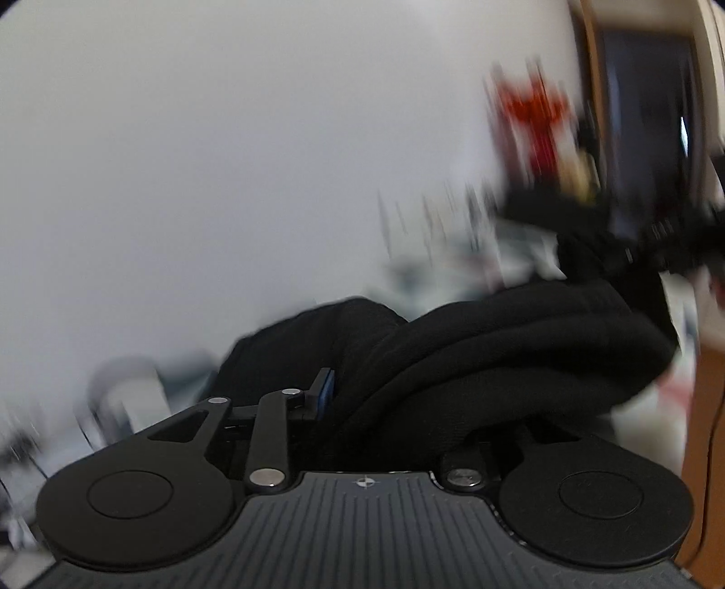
| pixel x=211, y=287 depth (from camera) | 19 inches |
| pixel x=281, y=18 observed depth | 15 inches |
| greater camera distance (pixel x=132, y=298, pixel x=505, y=27) | pixel x=505, y=27 |
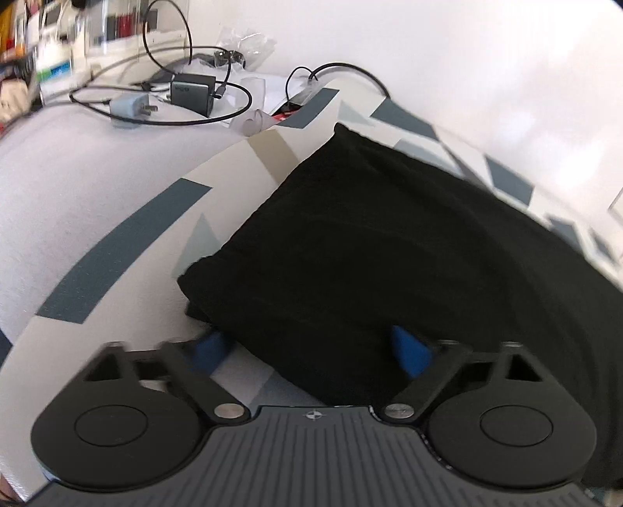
| pixel x=432, y=75 depth (from camera) | 14 inches |
| pixel x=95, y=218 observed depth | 6 inches |
| greater camera distance (pixel x=511, y=433, pixel x=216, y=152) | pixel x=216, y=152 |
